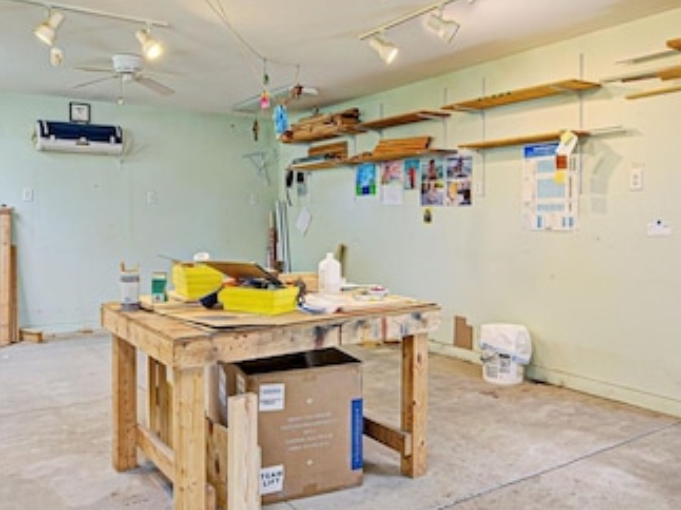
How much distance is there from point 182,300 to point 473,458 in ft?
5.27

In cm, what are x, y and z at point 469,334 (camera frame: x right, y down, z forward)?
(105, 65, 484)

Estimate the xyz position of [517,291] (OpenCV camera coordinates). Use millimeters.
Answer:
(1325, 278, 4461)

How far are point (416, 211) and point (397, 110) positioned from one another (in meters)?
1.02

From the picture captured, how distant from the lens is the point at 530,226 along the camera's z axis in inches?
172

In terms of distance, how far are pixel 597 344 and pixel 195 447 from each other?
299 centimetres

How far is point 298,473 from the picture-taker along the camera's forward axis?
2.41 meters

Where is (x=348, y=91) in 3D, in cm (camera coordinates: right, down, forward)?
(7, -163, 576)

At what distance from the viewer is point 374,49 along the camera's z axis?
4217mm

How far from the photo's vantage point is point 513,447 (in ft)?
9.94

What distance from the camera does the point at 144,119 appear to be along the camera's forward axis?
6.38m

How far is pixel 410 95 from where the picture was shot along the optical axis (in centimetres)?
542

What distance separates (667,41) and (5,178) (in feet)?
18.8

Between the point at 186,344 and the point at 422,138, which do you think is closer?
the point at 186,344

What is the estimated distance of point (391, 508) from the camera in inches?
93.0

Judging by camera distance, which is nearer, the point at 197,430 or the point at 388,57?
the point at 197,430

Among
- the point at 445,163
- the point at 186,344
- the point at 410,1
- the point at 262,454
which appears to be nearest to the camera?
the point at 186,344

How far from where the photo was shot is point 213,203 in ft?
22.6

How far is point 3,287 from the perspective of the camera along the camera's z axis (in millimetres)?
5459

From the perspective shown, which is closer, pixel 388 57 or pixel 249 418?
pixel 249 418

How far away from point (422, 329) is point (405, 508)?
74cm

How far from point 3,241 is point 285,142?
10.4ft

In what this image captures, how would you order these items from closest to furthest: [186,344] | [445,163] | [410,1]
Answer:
[186,344], [410,1], [445,163]
